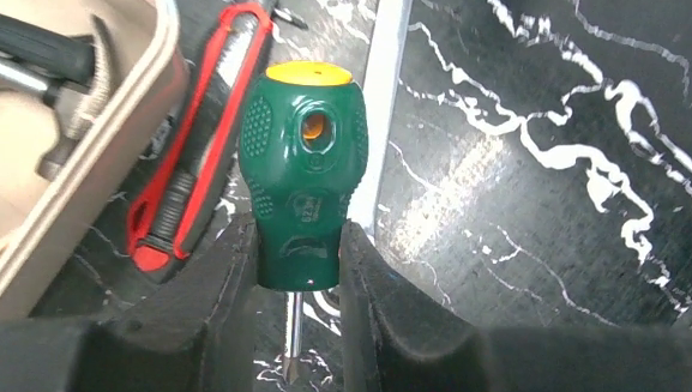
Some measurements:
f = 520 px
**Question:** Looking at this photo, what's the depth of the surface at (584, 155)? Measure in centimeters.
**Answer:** about 28.4 cm

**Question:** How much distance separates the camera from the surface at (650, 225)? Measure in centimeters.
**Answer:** about 29.0 cm

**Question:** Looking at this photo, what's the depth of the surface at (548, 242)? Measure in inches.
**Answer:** about 11.2 in

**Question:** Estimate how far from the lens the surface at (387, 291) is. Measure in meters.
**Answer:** about 0.092 m

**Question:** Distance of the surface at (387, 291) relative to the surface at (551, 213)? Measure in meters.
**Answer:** about 0.217 m

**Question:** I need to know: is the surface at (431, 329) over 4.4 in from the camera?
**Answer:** nope

